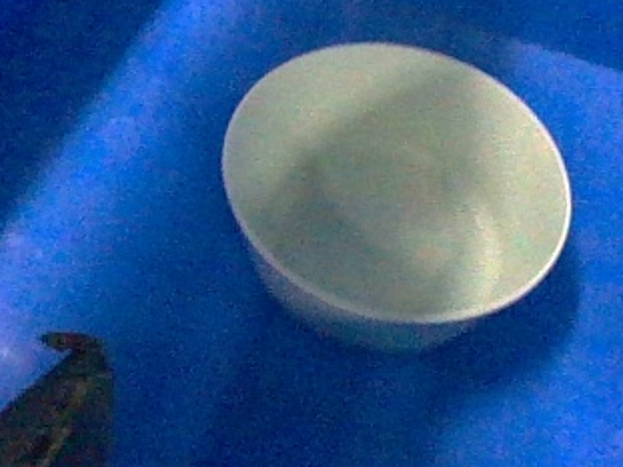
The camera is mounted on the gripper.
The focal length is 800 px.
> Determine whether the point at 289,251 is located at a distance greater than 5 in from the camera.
Yes
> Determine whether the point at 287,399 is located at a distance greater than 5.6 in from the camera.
Yes
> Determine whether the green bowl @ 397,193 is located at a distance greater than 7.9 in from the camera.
Yes
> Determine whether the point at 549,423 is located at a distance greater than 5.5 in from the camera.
Yes
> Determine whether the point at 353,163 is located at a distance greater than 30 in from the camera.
No
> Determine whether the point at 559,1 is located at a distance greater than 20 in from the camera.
No
